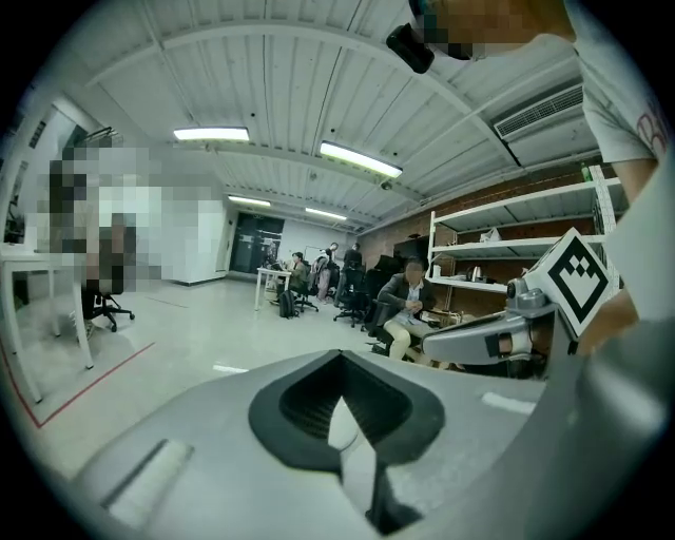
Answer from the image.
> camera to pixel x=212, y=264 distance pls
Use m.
approximately 4.00m
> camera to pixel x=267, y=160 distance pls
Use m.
approximately 2.65m
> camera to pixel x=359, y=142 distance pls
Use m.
approximately 2.01m
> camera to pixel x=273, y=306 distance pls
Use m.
approximately 3.12m
